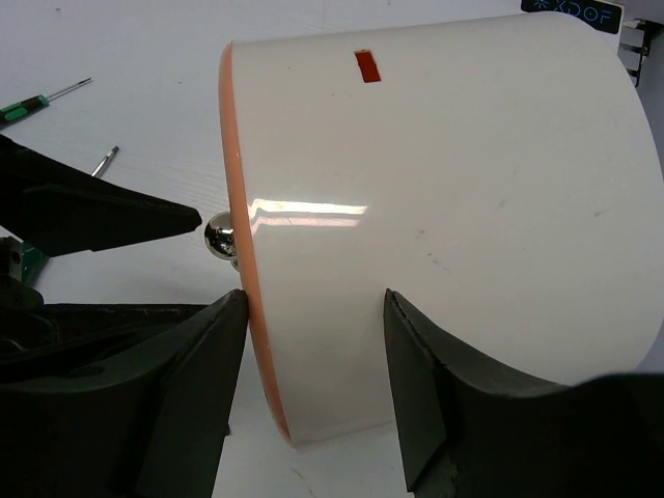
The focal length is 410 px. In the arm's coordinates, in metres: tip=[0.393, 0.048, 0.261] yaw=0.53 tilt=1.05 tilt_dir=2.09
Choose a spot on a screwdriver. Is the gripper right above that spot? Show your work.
Screwdriver: pixel (22, 109)
Spot straight below the gripper: (315, 300)
Gap right in the image ~ -0.299 m
Gap up in the image ~ 0.196 m
Image right, in the arm's axes = (cos(yaw), sin(yaw)) = (cos(0.53), sin(0.53)) = (0.863, 0.506)
Image up, in the arm's axes = (-sin(yaw), cos(yaw)) = (-0.506, 0.863)
Move = gap right * image right + gap up * image up = -0.299 * (0.863, 0.506) + 0.196 * (-0.506, 0.863) = (-0.357, 0.018) m
Target = tip + move = (0.393, 0.048) + (-0.357, 0.018) = (0.036, 0.066) m
Distance to move = sqrt((-0.357)**2 + 0.018**2) = 0.357 m
Lined up (within 0.02 m)? 0.357 >= 0.02, so no
